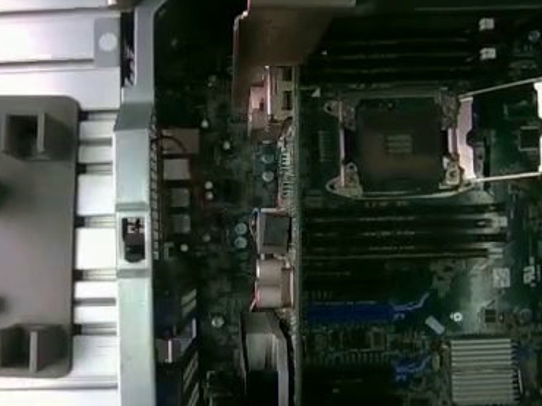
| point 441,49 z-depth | 41.4 centimetres |
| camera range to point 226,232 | 40.2 centimetres |
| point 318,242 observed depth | 40.1 centimetres |
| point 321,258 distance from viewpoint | 40.0 centimetres |
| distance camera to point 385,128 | 40.9 centimetres |
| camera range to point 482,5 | 41.0 centimetres |
